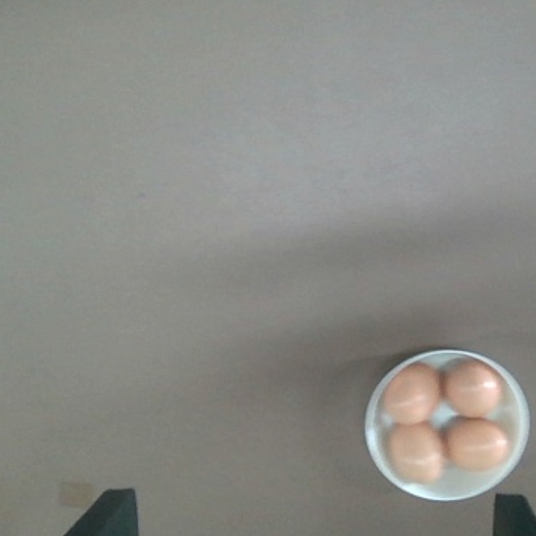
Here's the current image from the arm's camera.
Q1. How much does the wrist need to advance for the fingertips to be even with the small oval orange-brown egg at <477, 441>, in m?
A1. 0.285

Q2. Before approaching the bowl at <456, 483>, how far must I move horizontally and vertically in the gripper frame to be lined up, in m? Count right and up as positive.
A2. [0.088, -0.128]

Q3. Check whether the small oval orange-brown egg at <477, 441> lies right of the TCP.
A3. yes

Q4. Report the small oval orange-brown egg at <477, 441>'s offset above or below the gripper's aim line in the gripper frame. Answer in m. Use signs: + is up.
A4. -0.091

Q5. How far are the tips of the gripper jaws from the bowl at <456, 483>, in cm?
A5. 33.0

